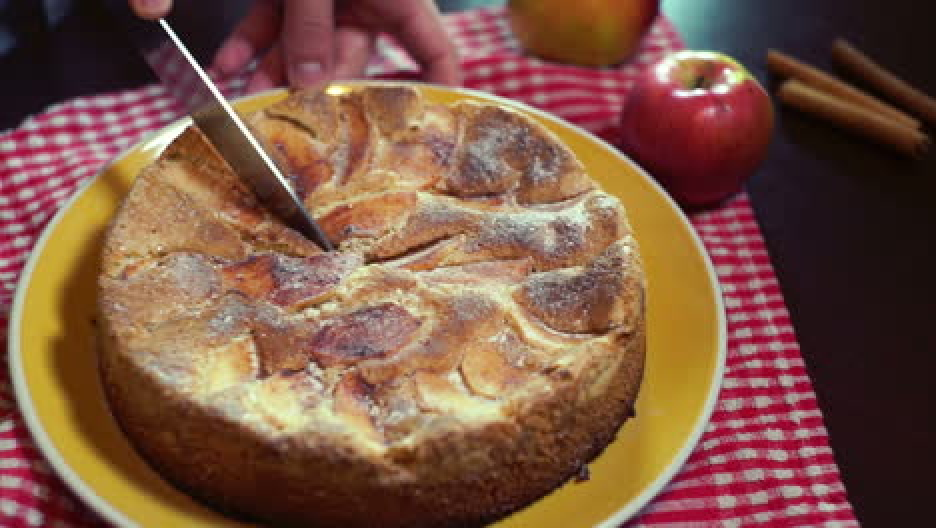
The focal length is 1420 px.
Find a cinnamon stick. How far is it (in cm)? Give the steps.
Position in the image: (855, 119)
Opposite edges: (781, 87), (927, 147)
Span in the image = √((927 - 781)² + (147 - 87)²) = 158 px
True span ≈ 8.0 cm
Distance from the camera = focal length × true span / span in the image = 1420 × 8.0 / 158 = 71.9 cm
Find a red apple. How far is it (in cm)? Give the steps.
Position in the image: (697, 125)
Opposite edges: (661, 61), (737, 191)
Span in the image = √((737 - 661)² + (191 - 61)²) = 151 px
True span ≈ 7.1 cm
Distance from the camera = focal length × true span / span in the image = 1420 × 7.1 / 151 = 66.8 cm
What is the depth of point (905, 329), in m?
0.629
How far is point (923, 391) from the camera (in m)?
0.604
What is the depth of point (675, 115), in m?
0.668
